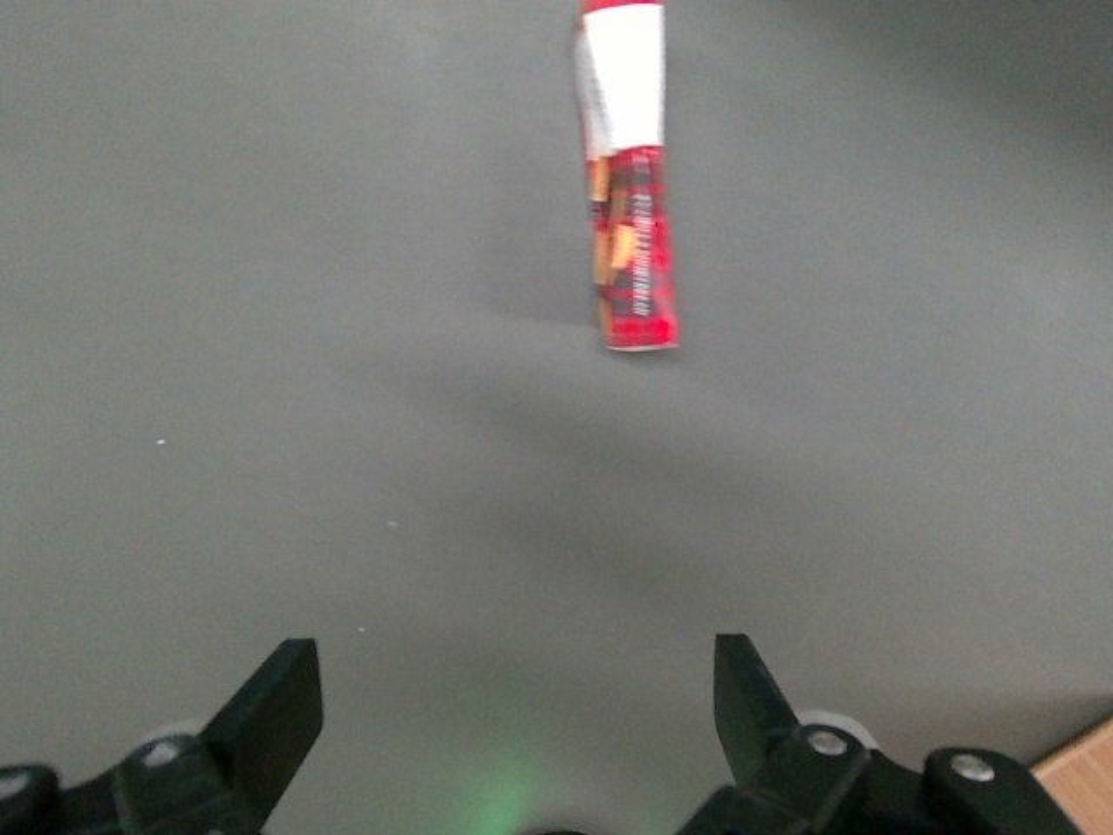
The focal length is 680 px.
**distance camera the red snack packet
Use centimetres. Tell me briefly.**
Approximately 38 cm.

